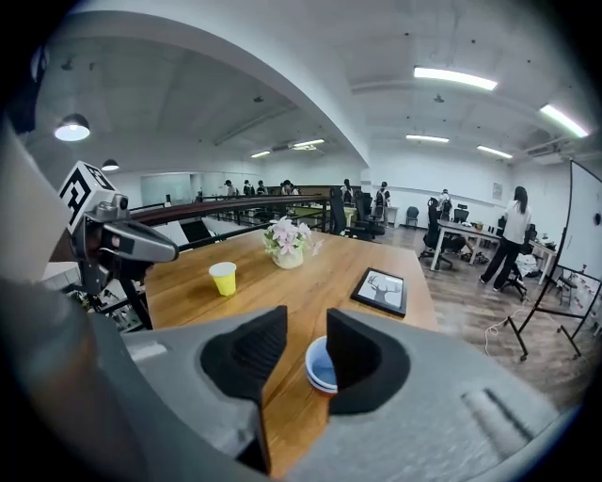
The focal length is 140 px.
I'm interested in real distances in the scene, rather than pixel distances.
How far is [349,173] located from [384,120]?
2426 mm

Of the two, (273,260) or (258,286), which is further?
(273,260)

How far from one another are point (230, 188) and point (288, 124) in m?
3.206

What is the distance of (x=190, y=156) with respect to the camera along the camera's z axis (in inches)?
168.54

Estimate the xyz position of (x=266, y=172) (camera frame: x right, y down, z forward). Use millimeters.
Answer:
(-1859, -3199, 6495)

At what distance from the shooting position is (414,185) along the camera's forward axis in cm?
425.0

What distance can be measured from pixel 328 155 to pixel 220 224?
503.9cm

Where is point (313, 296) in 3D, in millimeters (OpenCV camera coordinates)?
(27, 169, 392)

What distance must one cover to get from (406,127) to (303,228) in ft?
17.841

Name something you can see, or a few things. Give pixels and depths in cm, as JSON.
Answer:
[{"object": "table", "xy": [311, 268], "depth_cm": 54.0}]

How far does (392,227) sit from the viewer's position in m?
4.889

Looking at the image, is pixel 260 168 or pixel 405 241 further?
pixel 260 168

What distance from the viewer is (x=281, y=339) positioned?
95mm

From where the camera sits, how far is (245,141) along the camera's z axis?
17.074 ft

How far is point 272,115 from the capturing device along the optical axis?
10.878ft

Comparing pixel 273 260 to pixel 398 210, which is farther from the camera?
pixel 398 210

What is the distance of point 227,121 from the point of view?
3.526m

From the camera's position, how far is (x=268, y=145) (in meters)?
5.743
